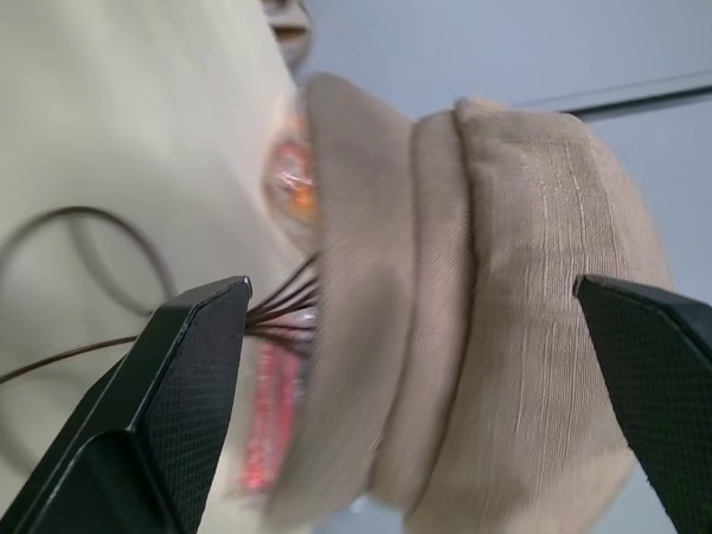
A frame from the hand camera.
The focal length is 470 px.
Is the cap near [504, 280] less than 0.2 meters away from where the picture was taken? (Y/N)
Y

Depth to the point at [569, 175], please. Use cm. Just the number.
15.4

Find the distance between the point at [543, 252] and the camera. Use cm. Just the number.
14.2

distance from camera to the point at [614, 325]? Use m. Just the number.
0.093

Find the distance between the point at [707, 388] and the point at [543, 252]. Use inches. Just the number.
3.1

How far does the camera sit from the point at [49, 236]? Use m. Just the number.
0.252

